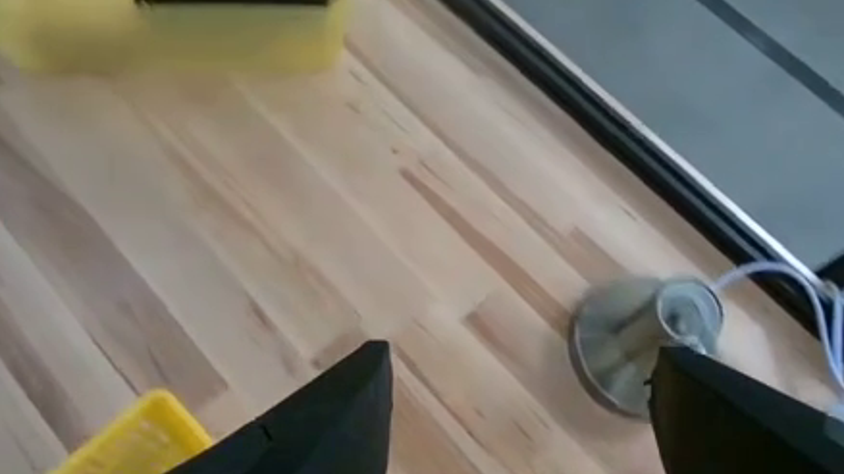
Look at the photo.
1. how far forward along the approach axis is the grey cone at (642, 342) relative to the finger tips
Use mm. Digits only.
250
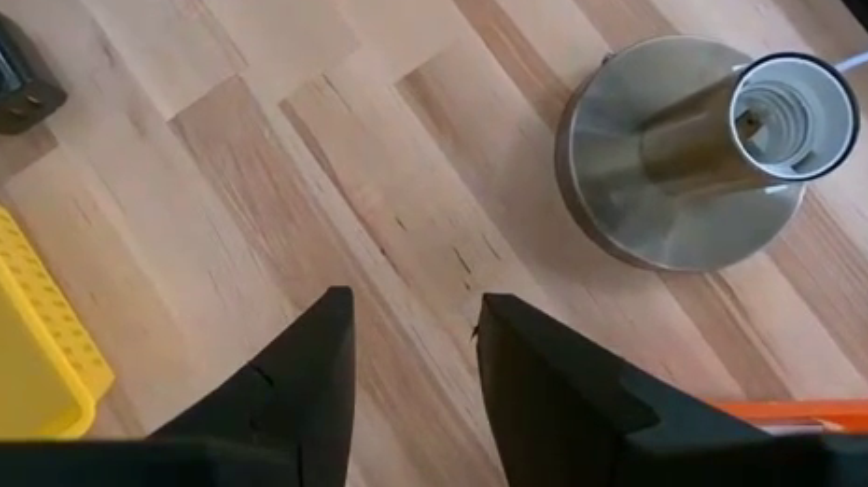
2. how far forward along the approach axis is the grey metal cone at (691, 148) relative to the finger tips
Use mm. Digits only.
114
